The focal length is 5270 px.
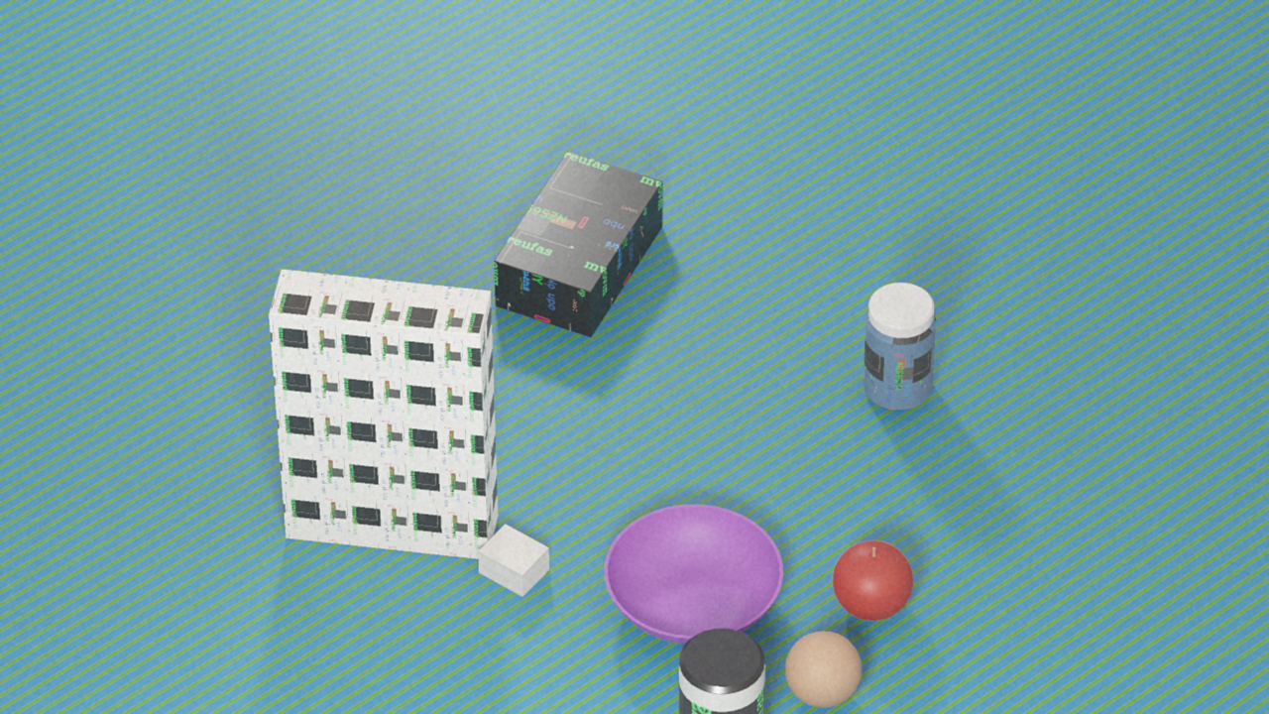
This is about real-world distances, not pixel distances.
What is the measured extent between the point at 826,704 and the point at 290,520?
0.52 m

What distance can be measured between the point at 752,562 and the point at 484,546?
0.791 feet

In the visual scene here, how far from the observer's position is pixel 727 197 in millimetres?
5072

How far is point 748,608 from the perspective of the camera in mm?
4698

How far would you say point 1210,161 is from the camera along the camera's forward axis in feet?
16.75

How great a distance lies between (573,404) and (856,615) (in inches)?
14.79

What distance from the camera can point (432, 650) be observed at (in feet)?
15.35

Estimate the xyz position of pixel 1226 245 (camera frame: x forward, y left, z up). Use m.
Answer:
(5.025, -0.564, 0.106)

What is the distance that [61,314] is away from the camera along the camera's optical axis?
4966mm

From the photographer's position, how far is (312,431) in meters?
4.66

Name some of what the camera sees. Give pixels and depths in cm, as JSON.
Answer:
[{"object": "bowl", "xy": [693, 571], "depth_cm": 473.5}, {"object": "box", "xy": [578, 244], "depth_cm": 494.1}]

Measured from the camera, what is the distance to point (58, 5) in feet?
17.27

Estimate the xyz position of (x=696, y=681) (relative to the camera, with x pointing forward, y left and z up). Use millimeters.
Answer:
(4508, -53, -278)

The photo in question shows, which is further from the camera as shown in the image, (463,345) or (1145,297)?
(1145,297)

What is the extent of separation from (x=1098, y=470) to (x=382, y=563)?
66.1 cm

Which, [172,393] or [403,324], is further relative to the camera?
[172,393]

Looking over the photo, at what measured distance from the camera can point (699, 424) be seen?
4.87 metres
